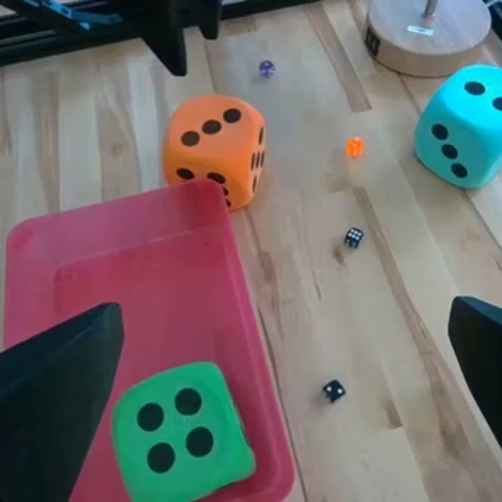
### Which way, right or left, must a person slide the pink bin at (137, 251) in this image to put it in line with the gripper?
right

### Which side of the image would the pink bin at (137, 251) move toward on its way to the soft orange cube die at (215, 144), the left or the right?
right

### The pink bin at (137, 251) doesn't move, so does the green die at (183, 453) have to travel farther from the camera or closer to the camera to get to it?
farther

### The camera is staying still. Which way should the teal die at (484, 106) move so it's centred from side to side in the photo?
left

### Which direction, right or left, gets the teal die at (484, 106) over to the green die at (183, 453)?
left

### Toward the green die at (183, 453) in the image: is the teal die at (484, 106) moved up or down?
down

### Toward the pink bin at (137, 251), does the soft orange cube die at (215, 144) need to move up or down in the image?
down

